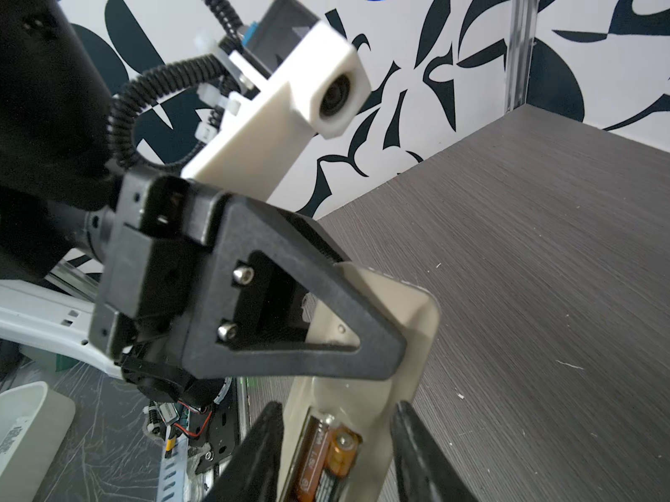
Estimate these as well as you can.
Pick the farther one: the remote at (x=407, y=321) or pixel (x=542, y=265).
Pixel (x=542, y=265) is further away.
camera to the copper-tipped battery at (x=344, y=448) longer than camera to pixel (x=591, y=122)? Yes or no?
No
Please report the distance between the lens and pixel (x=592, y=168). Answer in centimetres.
Approximately 44.4 cm.
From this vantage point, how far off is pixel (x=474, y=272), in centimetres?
It's roughly 40.2 cm from the lens.
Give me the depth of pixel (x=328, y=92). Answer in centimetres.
Close to 12.1 cm.
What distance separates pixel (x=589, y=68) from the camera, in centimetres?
The depth is 49.4 cm.
